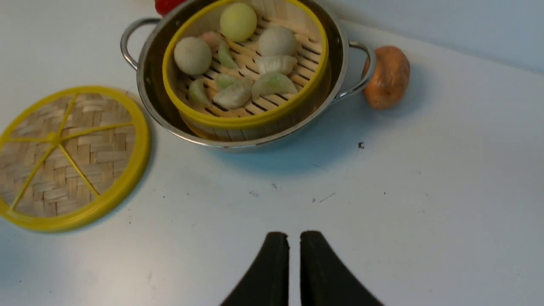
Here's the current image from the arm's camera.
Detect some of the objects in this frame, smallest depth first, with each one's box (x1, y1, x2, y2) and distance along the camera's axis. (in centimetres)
yellow bamboo steamer basket: [162, 0, 330, 141]; 44.5 cm
white dumpling: [252, 73, 298, 100]; 48.7 cm
brown potato: [362, 46, 410, 110]; 48.9 cm
white dumpling: [213, 76, 252, 109]; 49.3 cm
white dumpling: [255, 55, 298, 75]; 49.5 cm
metal colander with handles: [120, 0, 376, 153]; 49.6 cm
white dumpling: [259, 26, 297, 57]; 50.0 cm
woven bamboo lid: [0, 87, 151, 232]; 51.3 cm
white dumpling: [188, 79, 212, 107]; 51.3 cm
white dumpling: [173, 37, 212, 76]; 52.3 cm

